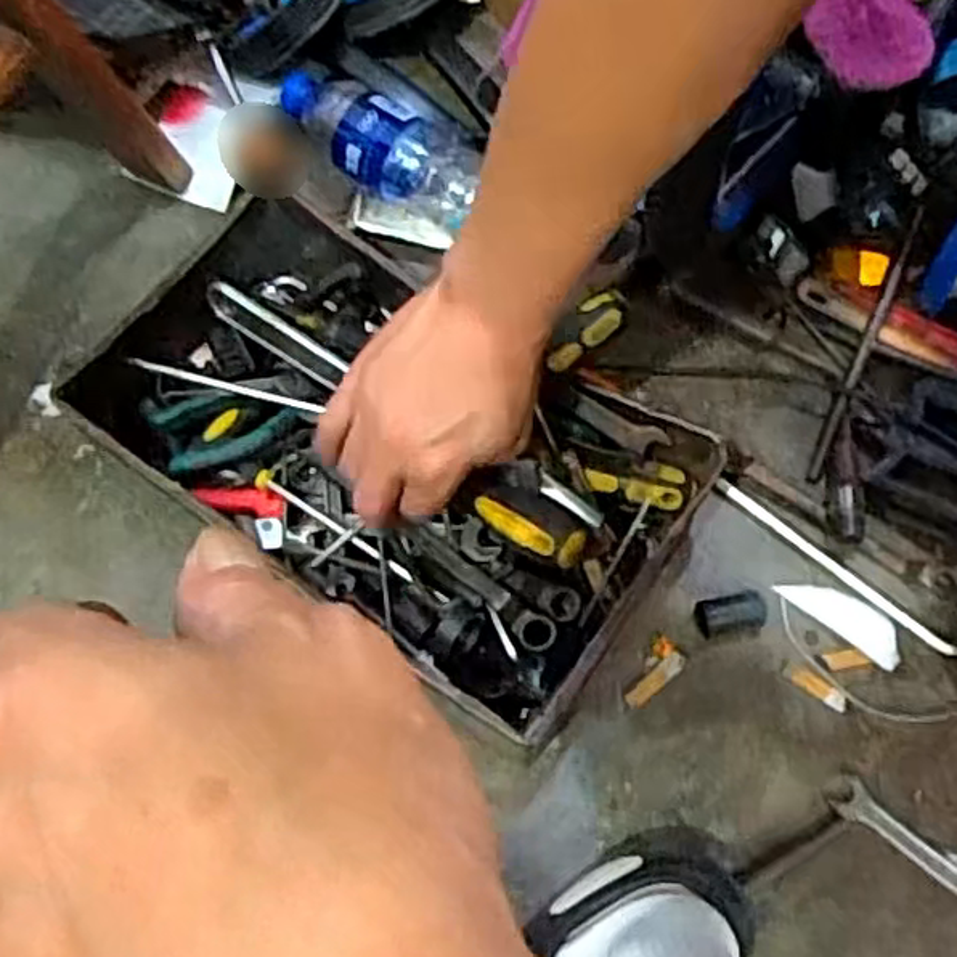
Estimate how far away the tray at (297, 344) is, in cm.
64.9
